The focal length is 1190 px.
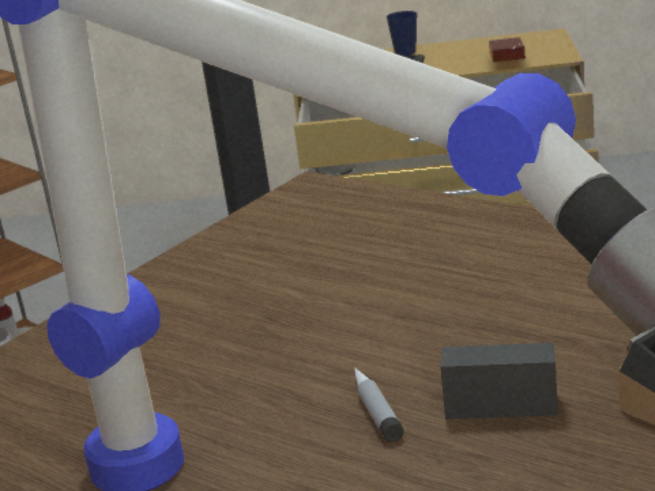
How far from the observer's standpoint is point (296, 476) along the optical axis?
3.178 ft

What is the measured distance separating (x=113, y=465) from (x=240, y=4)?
0.396 m

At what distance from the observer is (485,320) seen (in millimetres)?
1170

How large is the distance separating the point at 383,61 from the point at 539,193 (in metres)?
0.133

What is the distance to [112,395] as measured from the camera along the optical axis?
0.950 m

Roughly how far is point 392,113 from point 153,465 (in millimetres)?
378

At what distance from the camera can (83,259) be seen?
2.946 feet

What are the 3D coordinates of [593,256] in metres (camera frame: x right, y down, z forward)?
(0.159, 0.007, 0.714)

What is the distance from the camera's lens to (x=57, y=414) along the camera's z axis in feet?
3.635

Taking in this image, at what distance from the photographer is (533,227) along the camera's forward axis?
1354 millimetres

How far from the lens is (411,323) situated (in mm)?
1184

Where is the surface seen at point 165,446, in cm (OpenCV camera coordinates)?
(-13.3, 16.6, 97.4)

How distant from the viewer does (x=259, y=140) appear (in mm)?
2418

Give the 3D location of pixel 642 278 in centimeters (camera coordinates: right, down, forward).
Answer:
(17.9, 1.9, 67.6)

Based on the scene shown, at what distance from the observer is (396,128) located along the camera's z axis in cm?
78.0
